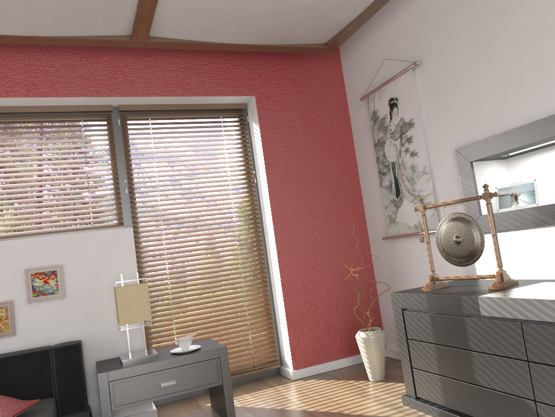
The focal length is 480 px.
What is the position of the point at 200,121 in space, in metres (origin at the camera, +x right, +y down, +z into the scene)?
(-0.59, -0.67, 3.70)

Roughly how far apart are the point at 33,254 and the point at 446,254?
2356mm

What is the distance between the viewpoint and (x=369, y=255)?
3814 mm

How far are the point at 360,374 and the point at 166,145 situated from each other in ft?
7.07

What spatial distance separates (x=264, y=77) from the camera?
3.68 m

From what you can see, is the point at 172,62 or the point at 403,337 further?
the point at 172,62

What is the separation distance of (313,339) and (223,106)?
6.18 ft

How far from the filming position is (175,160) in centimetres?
353

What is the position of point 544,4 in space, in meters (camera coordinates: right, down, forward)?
(1.26, -0.96, 2.26)

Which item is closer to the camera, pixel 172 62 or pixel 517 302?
pixel 517 302

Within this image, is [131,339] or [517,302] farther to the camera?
[131,339]

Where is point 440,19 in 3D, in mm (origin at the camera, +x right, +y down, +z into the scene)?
(979, -1135, 2888)

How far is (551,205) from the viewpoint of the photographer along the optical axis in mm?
2306

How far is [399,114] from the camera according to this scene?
10.8ft

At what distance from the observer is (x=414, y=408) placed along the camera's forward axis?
2.52 meters

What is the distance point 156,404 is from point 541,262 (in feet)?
8.37

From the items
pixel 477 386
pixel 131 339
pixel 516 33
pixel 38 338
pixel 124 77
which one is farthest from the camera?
pixel 124 77

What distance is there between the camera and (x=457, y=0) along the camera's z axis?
2.75 meters

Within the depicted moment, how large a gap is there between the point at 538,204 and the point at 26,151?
3.16 m

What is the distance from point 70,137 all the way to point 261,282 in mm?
1702

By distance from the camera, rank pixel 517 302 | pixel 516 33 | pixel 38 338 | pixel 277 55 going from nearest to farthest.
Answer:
1. pixel 517 302
2. pixel 516 33
3. pixel 38 338
4. pixel 277 55

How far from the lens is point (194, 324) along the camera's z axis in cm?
342

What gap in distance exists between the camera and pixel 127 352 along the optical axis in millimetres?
2968
